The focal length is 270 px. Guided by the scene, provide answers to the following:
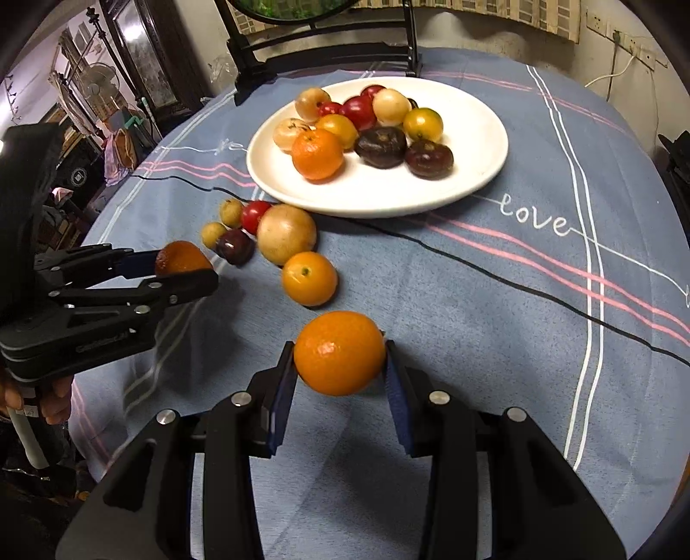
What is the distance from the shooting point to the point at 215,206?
252 mm

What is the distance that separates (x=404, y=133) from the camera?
213 mm

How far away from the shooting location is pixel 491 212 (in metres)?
0.18

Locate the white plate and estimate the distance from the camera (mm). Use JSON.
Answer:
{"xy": [482, 181], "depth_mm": 158}

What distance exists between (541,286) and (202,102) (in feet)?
5.27

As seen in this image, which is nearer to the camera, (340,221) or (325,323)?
(325,323)

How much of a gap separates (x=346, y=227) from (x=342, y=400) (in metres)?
0.13

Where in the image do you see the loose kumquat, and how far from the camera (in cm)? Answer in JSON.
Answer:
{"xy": [309, 279], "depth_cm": 15.7}

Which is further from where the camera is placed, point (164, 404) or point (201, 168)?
point (201, 168)

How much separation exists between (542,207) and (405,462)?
21.7 centimetres

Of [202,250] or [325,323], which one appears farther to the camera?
[202,250]

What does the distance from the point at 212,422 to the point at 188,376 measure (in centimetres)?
14.0

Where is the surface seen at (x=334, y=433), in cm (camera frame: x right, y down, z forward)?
(-0.4, 8.9, 13.6)

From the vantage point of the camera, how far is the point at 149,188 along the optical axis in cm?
32.5

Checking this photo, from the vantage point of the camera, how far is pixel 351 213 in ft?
0.55

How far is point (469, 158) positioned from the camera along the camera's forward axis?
201 millimetres

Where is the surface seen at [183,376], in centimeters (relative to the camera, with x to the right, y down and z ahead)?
(-12.4, 7.4, 17.2)

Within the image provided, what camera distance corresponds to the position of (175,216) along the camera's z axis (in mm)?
266

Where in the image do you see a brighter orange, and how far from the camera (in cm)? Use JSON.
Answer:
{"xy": [340, 353], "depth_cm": 9.8}

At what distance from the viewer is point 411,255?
177 millimetres
